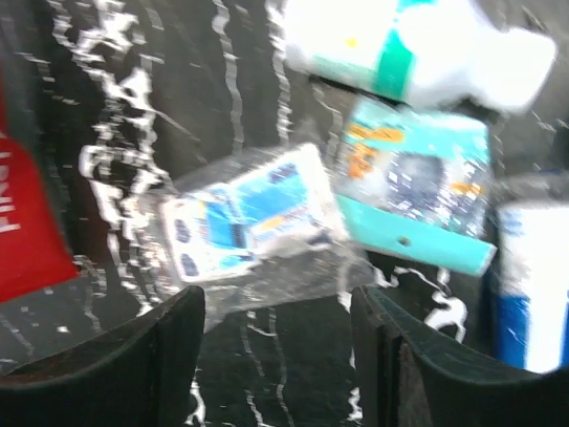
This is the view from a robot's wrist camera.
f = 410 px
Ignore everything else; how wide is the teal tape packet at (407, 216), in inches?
2.7 inches
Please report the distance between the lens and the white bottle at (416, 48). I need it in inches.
5.8 inches
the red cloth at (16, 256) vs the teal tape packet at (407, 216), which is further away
The red cloth
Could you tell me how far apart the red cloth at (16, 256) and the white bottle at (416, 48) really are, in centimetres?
23.6 centimetres
